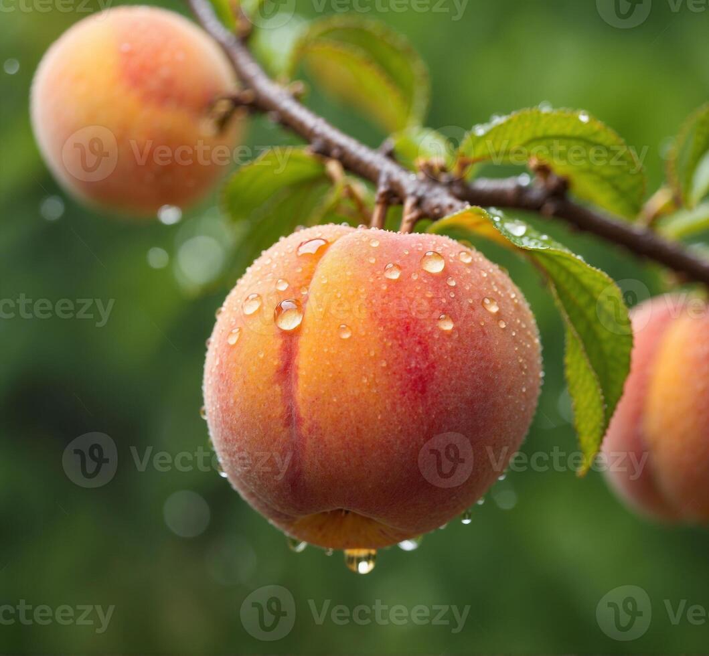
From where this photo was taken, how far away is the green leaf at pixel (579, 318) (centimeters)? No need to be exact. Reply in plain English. The range from the camera to the green leaf at pixel (579, 318) is 29 centimeters.
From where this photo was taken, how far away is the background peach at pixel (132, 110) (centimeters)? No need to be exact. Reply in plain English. The range from the camera to the background peach at pixel (132, 110) is 36 centimeters.
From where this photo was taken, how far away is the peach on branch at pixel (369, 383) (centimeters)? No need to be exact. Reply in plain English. The range from the camera to the peach on branch at pixel (369, 383) is 26 centimeters.
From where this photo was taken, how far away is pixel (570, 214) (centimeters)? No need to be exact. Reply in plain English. The range from the camera to pixel (570, 214) is 34 centimeters.
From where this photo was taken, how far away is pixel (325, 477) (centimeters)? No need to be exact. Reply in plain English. The range from the camera to pixel (325, 477) is 26 centimeters.
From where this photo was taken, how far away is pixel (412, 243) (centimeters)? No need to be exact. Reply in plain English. The range from the camera to pixel (412, 243) is 27 centimeters.
